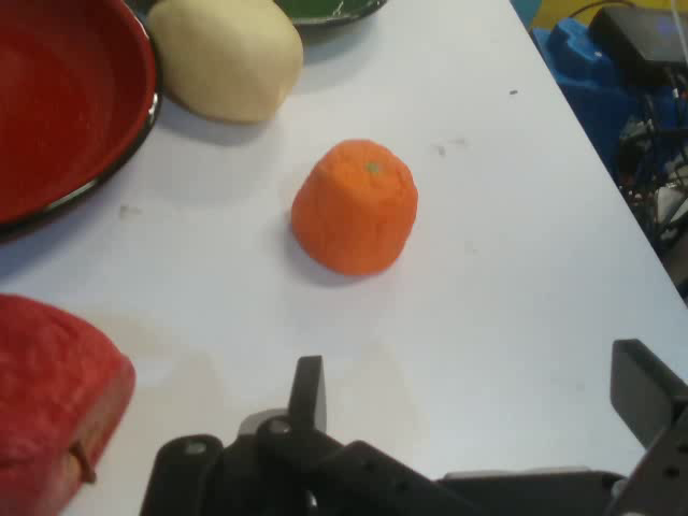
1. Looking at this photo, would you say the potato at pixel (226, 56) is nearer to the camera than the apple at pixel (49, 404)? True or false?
false
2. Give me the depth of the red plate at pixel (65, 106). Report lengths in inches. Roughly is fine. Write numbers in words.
fourteen inches
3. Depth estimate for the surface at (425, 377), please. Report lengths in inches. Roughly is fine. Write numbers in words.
twelve inches
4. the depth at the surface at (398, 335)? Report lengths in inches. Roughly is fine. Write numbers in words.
thirteen inches
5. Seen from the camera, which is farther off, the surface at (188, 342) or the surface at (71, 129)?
the surface at (71, 129)
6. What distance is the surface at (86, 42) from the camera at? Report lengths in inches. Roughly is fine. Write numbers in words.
fifteen inches
